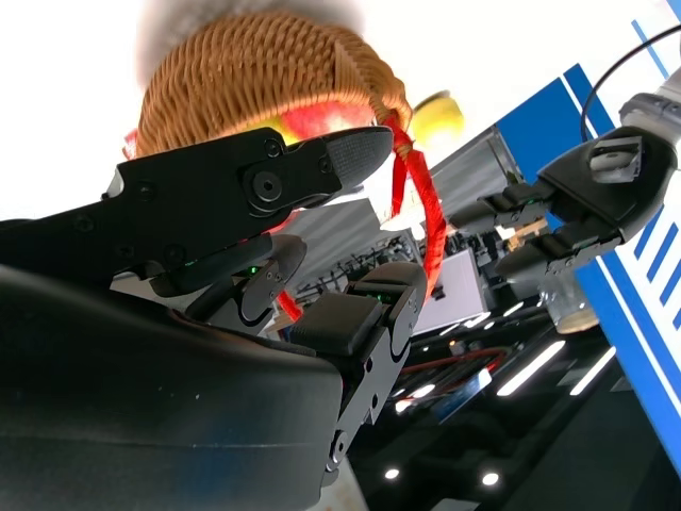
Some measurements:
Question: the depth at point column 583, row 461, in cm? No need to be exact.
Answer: roughly 339 cm

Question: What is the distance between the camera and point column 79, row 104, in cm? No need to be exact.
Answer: roughly 28 cm

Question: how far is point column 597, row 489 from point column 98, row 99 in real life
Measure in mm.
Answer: roughly 3933 mm

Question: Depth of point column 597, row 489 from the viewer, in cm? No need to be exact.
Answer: roughly 309 cm

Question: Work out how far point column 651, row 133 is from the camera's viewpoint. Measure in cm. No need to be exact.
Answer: roughly 33 cm

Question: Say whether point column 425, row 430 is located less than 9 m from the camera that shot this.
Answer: yep

